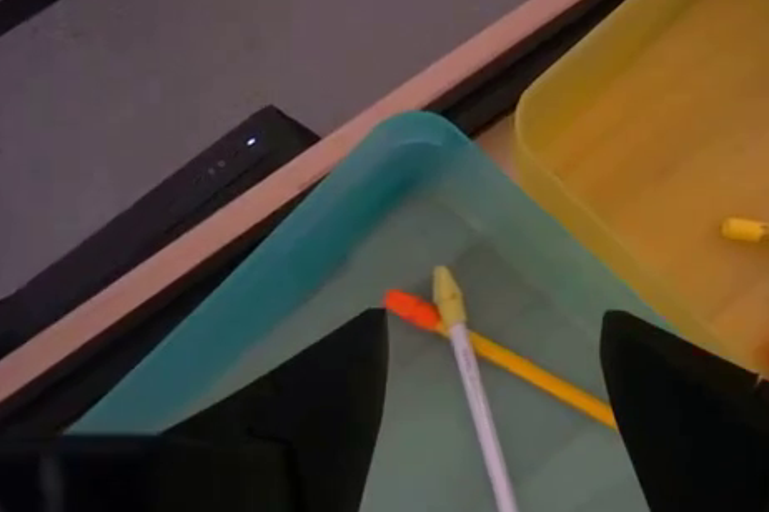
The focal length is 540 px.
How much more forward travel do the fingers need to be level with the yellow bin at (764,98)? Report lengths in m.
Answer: 0.158
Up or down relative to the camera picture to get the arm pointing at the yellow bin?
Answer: up
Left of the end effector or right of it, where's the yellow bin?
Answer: right
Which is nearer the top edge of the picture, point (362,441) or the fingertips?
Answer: the fingertips
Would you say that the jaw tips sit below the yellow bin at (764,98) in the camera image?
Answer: yes
